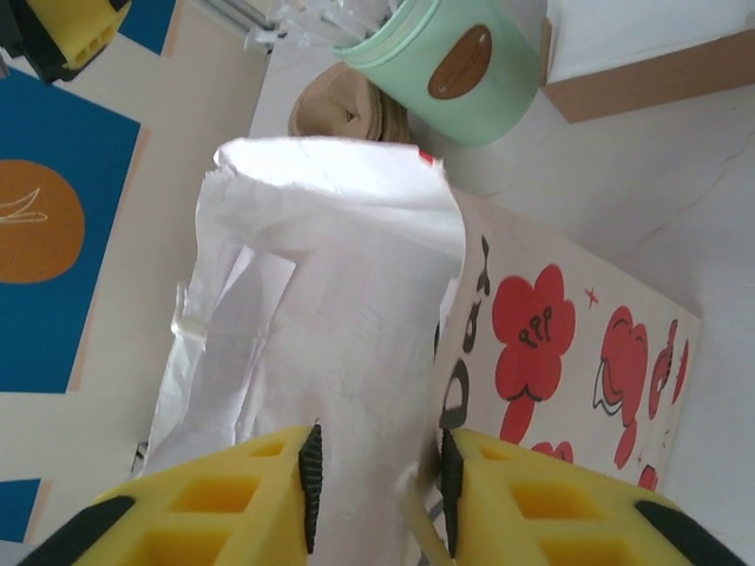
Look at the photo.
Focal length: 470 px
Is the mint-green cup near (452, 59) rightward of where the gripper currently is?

Yes

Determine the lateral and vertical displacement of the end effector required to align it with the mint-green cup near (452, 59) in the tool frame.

50mm to the right, 67mm up

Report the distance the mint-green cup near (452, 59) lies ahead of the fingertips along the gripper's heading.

293mm

